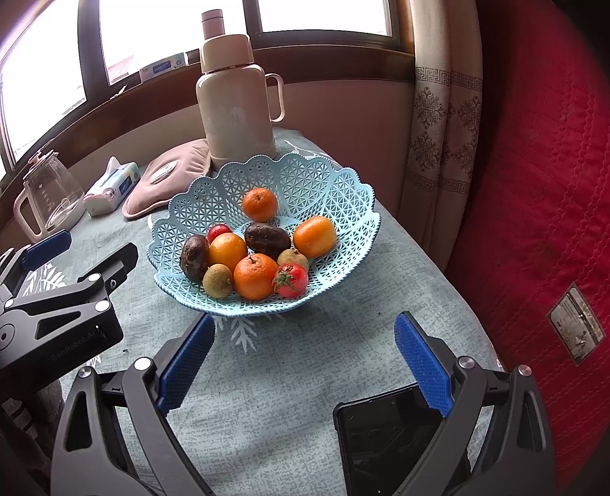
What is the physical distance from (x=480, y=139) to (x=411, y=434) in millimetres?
935

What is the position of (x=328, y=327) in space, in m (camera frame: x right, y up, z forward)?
(0.020, -0.060, 0.175)

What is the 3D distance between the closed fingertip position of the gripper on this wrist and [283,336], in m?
0.057

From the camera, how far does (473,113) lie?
52.8 centimetres

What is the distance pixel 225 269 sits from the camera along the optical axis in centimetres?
17.9

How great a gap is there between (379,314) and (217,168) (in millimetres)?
354

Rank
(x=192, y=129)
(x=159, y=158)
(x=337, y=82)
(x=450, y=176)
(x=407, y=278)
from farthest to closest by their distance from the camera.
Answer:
(x=450, y=176) → (x=337, y=82) → (x=192, y=129) → (x=159, y=158) → (x=407, y=278)

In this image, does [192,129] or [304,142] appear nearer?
[304,142]

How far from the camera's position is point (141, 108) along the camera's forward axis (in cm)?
41.1

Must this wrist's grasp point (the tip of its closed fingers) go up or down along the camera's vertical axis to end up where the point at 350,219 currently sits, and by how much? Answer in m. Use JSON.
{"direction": "up", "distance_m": 0.067}

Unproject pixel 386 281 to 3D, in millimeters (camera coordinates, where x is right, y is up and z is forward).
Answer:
(74, -27, 198)

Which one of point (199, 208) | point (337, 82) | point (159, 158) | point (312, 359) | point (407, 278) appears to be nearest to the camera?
point (312, 359)

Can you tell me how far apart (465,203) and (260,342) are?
0.917 m

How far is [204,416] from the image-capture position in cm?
12.6

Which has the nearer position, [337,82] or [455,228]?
[337,82]

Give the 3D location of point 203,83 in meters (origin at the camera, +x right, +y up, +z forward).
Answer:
(-0.157, 0.264, 0.278)

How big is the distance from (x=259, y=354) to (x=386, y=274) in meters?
0.129

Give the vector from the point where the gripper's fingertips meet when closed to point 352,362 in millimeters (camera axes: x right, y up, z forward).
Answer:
(35, -43, 22)

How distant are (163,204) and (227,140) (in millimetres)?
147

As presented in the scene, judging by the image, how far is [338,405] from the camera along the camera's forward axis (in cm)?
12.7

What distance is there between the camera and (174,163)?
0.335 meters

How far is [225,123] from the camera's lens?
325 millimetres

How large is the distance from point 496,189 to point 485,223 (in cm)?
14.6

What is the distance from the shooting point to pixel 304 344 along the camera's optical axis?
16.7cm

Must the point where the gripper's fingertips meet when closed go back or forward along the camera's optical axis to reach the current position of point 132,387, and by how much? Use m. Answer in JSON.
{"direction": "back", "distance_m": 0.077}

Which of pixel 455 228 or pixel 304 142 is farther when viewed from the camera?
pixel 455 228

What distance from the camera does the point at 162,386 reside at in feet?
0.197
